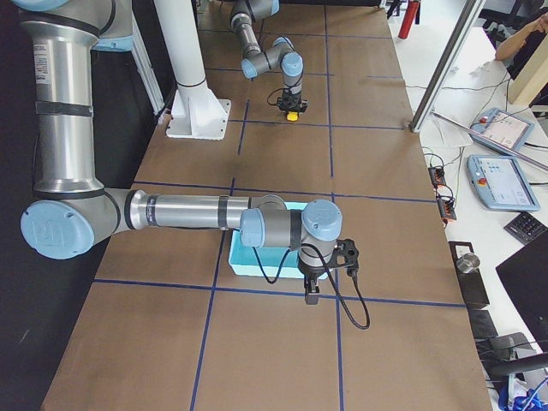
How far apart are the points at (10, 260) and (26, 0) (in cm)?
62.7
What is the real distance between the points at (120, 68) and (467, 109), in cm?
171.2
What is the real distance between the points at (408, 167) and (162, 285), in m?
1.050
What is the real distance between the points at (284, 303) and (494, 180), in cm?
107.4
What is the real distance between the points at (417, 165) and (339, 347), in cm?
81.2
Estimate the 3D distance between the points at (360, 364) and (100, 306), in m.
0.807
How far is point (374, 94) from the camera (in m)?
1.600
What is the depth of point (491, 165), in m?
1.432
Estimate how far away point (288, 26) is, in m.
1.982
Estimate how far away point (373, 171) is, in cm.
130.7
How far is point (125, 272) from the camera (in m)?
1.057
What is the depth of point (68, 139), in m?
0.564
